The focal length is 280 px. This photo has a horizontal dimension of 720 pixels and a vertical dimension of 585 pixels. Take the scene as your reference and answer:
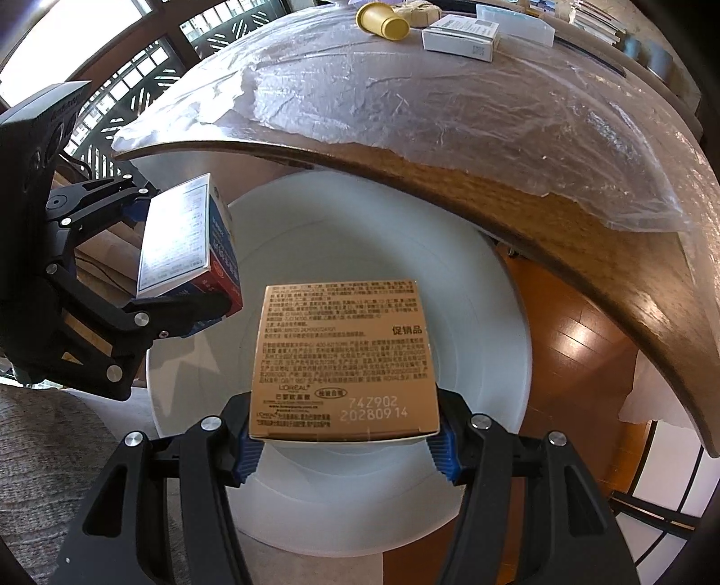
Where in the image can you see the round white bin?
[473,288]

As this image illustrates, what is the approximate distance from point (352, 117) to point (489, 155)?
0.220 ft

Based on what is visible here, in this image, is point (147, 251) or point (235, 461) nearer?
point (235, 461)

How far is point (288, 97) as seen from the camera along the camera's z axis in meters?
0.133

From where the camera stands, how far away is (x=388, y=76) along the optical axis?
0.122 m

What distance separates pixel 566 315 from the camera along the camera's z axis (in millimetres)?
755

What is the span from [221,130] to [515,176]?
0.165m

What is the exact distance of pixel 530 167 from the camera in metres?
0.083

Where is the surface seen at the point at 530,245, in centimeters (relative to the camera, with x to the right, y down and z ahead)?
(6.2, -2.0, 7.7)

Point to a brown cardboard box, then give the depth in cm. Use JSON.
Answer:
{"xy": [344, 356], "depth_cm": 8.9}

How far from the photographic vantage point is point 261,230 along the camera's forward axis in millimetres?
227

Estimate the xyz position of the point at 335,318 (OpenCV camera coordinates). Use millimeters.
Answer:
(-4, 5, 96)

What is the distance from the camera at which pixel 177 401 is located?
7.25 inches

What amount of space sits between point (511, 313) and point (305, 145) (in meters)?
0.141

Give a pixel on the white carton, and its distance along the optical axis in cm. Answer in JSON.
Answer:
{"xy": [189, 243], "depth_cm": 11.7}

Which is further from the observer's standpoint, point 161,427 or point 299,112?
point 161,427

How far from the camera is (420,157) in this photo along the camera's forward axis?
9.6cm

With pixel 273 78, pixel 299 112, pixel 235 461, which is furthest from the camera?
pixel 273 78

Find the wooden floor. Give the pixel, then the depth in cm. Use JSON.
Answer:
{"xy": [581, 342], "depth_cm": 71.3}

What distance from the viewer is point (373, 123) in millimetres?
108
